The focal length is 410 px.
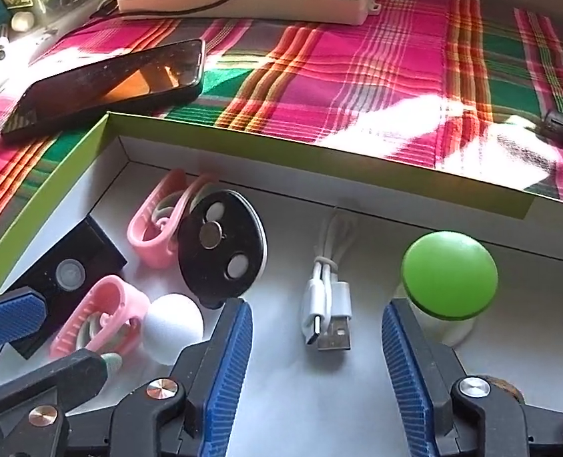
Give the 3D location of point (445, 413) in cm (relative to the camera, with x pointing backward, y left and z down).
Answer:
(-7.1, -3.2, 3.7)

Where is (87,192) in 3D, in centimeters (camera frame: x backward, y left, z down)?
(-19.1, 9.8, -1.7)

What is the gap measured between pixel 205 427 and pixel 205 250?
91mm

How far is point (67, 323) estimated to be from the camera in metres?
0.139

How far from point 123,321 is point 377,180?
109 mm

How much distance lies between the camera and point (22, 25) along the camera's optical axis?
0.404 meters

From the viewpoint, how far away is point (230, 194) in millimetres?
161

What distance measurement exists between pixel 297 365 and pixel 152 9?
35.6 centimetres

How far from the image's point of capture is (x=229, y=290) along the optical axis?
0.489ft

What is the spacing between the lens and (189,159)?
0.193 m

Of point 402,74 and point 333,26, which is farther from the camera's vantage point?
point 333,26

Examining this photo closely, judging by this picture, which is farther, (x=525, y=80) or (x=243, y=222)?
(x=525, y=80)

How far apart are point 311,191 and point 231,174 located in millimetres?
39

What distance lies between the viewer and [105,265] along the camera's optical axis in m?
0.160

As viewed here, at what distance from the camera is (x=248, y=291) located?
16.2 centimetres

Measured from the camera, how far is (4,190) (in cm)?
22.3

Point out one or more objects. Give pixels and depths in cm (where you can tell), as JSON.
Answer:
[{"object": "white ball", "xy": [172, 324], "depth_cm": 13.4}, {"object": "black phone", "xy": [102, 87], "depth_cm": 25.6}, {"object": "green mushroom-shaped knob", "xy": [449, 274], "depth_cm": 12.2}, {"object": "white USB cable", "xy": [329, 300]}, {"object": "black oval disc", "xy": [222, 254], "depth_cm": 15.3}, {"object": "plaid cloth", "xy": [516, 60], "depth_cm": 25.6}]

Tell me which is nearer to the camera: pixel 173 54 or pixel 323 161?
pixel 323 161
